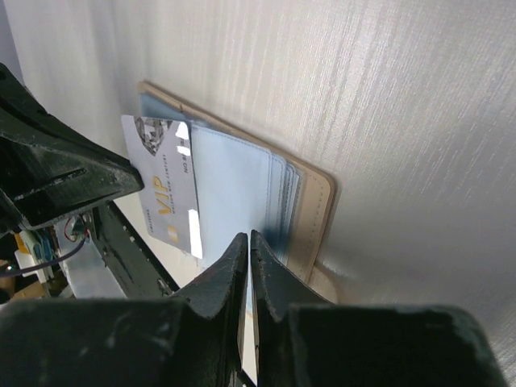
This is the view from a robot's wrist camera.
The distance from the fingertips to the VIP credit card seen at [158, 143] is 3.1 inches.
